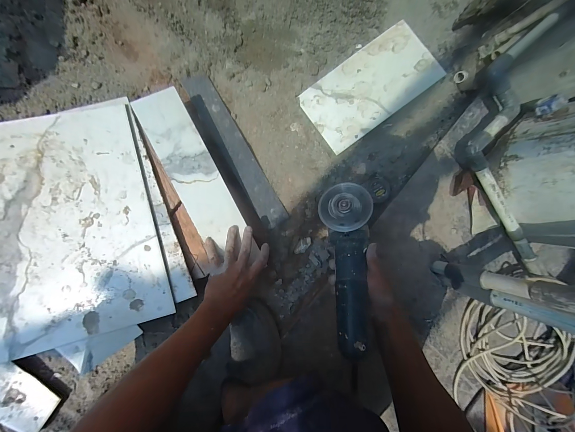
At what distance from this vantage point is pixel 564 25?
638 mm

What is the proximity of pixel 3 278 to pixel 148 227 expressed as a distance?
0.791 feet

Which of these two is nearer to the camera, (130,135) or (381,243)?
(130,135)

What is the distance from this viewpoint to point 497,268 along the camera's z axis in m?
0.682

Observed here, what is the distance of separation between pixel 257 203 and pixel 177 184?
0.559ft

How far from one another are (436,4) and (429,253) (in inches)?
22.89

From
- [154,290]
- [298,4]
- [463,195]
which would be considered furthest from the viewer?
[463,195]

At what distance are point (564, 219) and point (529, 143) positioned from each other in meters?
0.187

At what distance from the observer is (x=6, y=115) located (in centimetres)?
53.4

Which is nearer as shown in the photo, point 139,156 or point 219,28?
point 139,156

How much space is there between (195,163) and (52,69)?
39.8 cm

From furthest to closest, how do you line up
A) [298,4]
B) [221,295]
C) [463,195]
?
1. [463,195]
2. [298,4]
3. [221,295]

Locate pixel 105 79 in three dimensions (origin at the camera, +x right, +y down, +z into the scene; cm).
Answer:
(-40.4, -30.3, 56.0)

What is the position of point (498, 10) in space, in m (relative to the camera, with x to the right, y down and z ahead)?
(0.620, -0.603, 0.742)

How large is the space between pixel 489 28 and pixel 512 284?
784mm

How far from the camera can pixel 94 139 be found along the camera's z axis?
0.461m

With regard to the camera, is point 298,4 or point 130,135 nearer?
point 130,135

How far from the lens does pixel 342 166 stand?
0.626 metres

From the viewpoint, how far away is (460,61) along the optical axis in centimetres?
71.9

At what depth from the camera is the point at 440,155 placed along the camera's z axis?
2.143ft

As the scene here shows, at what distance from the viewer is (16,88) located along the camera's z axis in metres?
0.537

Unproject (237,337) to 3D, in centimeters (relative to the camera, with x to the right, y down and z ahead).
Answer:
(-10.2, 25.0, 51.8)

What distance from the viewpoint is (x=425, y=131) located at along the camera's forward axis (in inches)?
26.67
